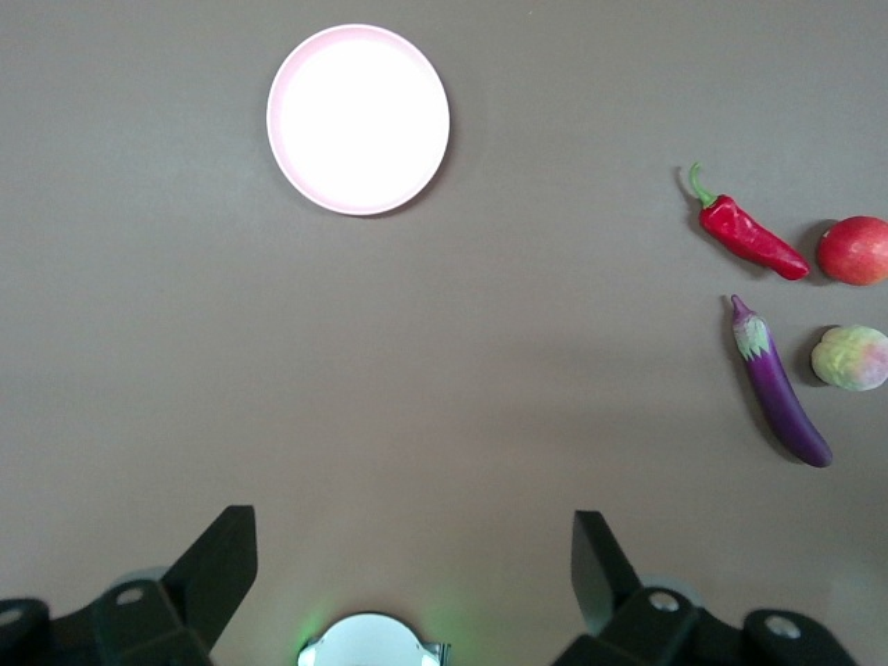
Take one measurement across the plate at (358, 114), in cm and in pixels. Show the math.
Physical size ≈ 19.8 cm
Opposite edges: (267, 119), (448, 119)
Size in the image = 448 − 267 = 181 px
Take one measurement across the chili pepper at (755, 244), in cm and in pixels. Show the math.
Physical size ≈ 16.5 cm
Opposite edges: (691, 186), (795, 280)
Size in the image = √((795 − 691)² + (280 − 186)²) = 140 px
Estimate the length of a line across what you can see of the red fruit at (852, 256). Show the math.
Physical size ≈ 7.6 cm
Opposite edges: (852, 217), (852, 283)
Size in the image = 283 − 217 = 66 px
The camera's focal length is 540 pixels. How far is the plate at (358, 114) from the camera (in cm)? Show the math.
Distance = focal length × physical size ÷ size in the image = 540 × 19.8 ÷ 181 = 59.1 cm
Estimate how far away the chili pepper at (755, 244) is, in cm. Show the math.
Distance = focal length × physical size ÷ size in the image = 540 × 16.5 ÷ 140 = 63.6 cm
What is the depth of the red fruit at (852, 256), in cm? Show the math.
Distance = focal length × physical size ÷ size in the image = 540 × 7.6 ÷ 66 = 62.2 cm
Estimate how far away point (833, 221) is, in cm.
64.7
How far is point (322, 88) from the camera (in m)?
0.590
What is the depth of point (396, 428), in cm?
67.1
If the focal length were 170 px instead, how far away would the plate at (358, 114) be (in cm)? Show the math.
Distance = focal length × physical size ÷ size in the image = 170 × 19.8 ÷ 181 = 18.6 cm
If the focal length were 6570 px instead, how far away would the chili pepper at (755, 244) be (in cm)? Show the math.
Distance = focal length × physical size ÷ size in the image = 6570 × 16.5 ÷ 140 = 774.3 cm
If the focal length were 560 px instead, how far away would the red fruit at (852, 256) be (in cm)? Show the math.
Distance = focal length × physical size ÷ size in the image = 560 × 7.6 ÷ 66 = 64.5 cm
